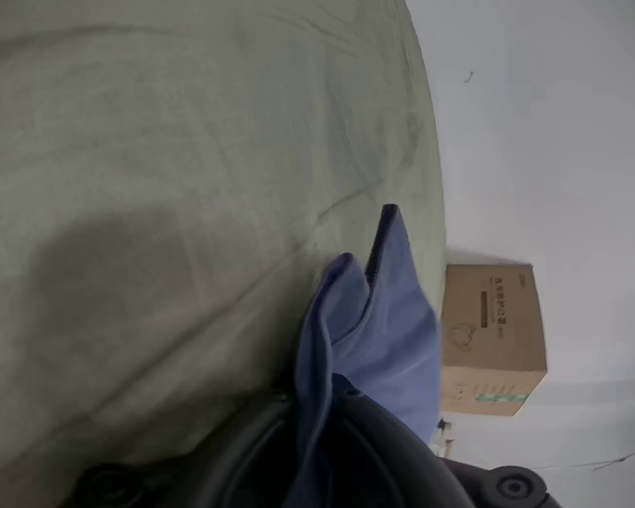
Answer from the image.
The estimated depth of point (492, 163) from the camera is 0.966 m.
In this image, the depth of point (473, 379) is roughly 0.949 m.
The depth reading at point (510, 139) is 0.869 m.
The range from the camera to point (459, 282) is 1.275 m.
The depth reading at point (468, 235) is 1.238 m.
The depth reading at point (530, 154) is 0.863 m.
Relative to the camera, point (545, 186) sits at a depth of 0.911 m.
